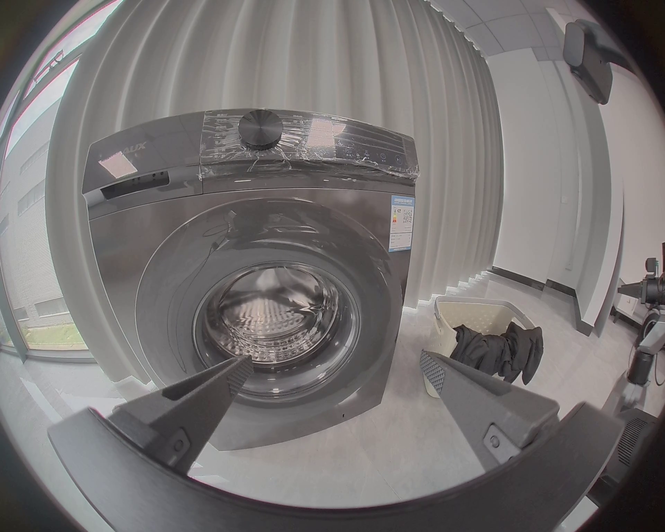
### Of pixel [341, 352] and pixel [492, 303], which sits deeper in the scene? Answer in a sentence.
Seen from the camera, of pixel [341, 352] and pixel [492, 303] the further one is pixel [492, 303].

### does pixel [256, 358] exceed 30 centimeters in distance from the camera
Yes.

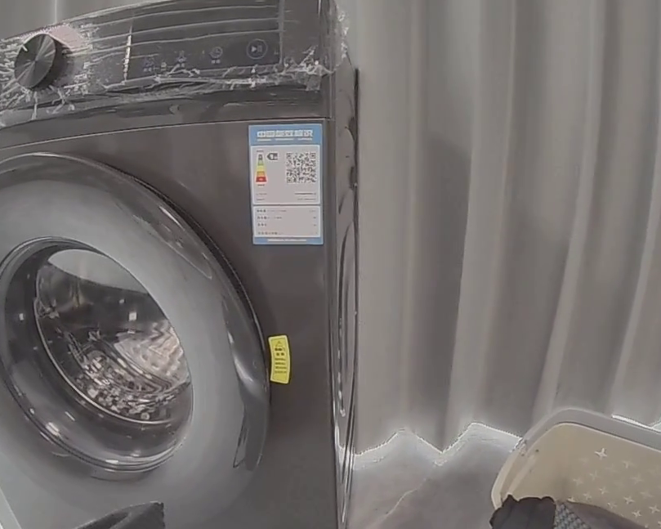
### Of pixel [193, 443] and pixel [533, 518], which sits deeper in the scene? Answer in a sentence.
Seen from the camera, of pixel [193, 443] and pixel [533, 518] the further one is pixel [193, 443].

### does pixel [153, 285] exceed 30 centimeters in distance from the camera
Yes.

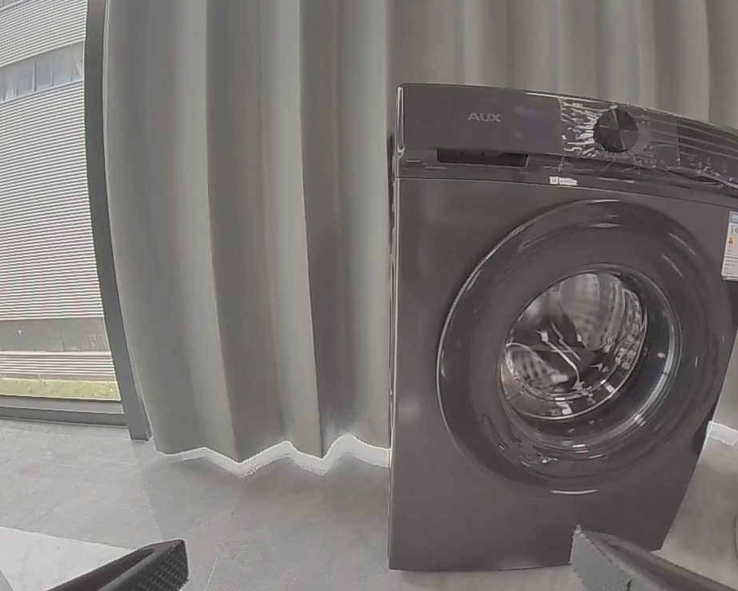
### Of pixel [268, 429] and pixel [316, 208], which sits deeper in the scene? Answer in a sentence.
Seen from the camera, of pixel [268, 429] and pixel [316, 208] the further one is pixel [268, 429].

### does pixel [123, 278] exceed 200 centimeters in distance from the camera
No.

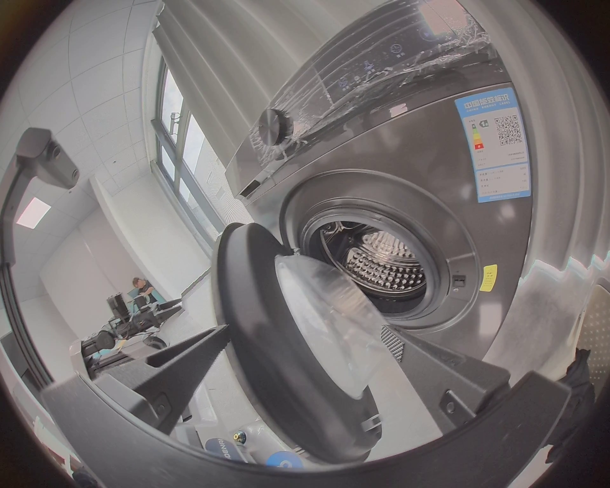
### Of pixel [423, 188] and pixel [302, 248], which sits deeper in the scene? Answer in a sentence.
Seen from the camera, of pixel [423, 188] and pixel [302, 248] the further one is pixel [302, 248].

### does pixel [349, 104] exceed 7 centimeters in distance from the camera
Yes.

